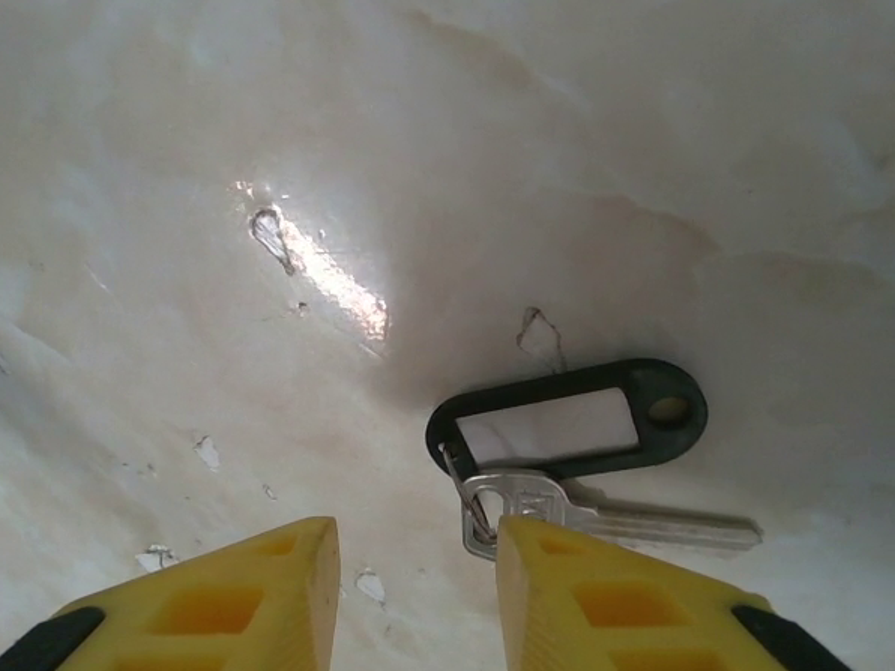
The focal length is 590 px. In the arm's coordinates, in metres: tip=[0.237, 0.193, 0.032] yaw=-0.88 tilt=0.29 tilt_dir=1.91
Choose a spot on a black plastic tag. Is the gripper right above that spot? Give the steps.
Black plastic tag: at (572, 418)
Where the gripper would land: (448, 468)
Gap right in the picture ≈ 0.022 m
Gap up in the picture ≈ 0.013 m
Picture right, in the arm's axes = (cos(yaw), sin(yaw)) = (cos(-0.88), sin(-0.88)) = (0.637, -0.771)
Picture up, in the arm's axes = (-sin(yaw), cos(yaw)) = (0.771, 0.637)
Move = gap right × picture right + gap up × picture up = 0.022 × (0.637, -0.771) + 0.013 × (0.771, 0.637) = (0.024, -0.009) m
New position = tip + move = (0.237, 0.193) + (0.024, -0.009) = (0.261, 0.184) m
Length of the move = √(0.024² + (-0.009)²) = 0.026 m
Lined up (within 0.02 m)? 0.026 ≥ 0.02, so no
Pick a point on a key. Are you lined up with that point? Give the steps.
Key: at (610, 521)
Where the gripper would land: (448, 468)
Gap right in the picture ≈ 0.031 m
Gap up in the picture ≈ -0.009 m
Picture right, in the arm's axes = (cos(yaw), sin(yaw)) = (cos(-0.88), sin(-0.88)) = (0.637, -0.771)
Picture up, in the arm's axes = (-sin(yaw), cos(yaw)) = (0.771, 0.637)
Move = gap right × picture right + gap up × picture up = 0.031 × (0.637, -0.771) + (-0.009) × (0.771, 0.637) = (0.013, -0.030) m
New position = tip + move = (0.237, 0.193) + (0.013, -0.030) = (0.250, 0.163) m
Length of the move = √(0.013² + (-0.030)²) = 0.033 m
Lined up (within 0.02 m)? 0.033 ≥ 0.02, so no
